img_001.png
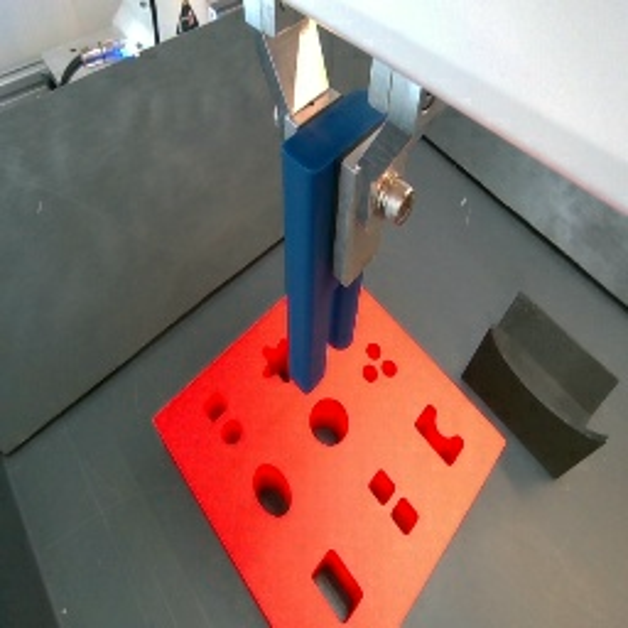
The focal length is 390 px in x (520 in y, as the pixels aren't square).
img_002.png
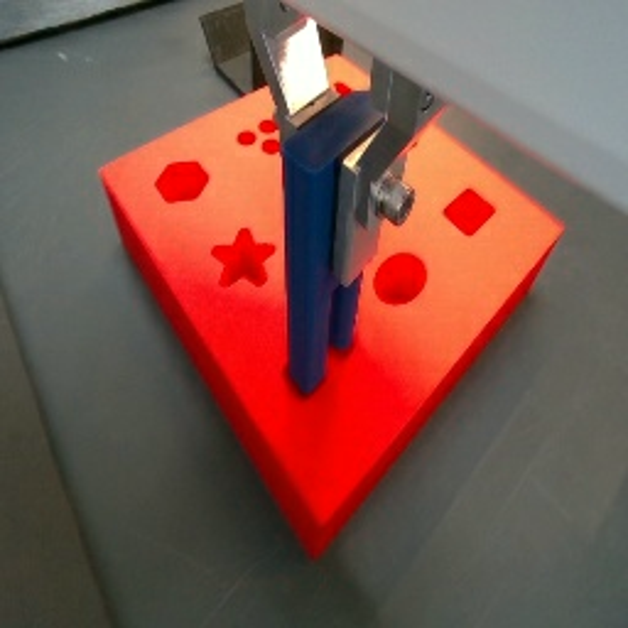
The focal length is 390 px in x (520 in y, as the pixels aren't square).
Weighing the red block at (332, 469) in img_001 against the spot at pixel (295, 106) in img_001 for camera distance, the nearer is the spot at pixel (295, 106) in img_001.
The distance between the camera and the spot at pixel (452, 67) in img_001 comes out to 7.2 cm.
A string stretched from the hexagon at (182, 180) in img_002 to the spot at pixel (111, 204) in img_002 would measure 5.0 cm.
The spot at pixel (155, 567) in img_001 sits 33.4 cm from the camera.
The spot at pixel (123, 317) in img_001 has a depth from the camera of 40.9 cm.
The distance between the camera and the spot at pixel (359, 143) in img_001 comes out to 12.4 cm.
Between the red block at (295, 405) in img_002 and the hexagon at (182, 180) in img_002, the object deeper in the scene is the hexagon.
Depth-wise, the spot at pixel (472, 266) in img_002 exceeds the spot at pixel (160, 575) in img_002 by 4.7 cm.
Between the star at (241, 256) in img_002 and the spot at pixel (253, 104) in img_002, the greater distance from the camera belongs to the spot at pixel (253, 104) in img_002.
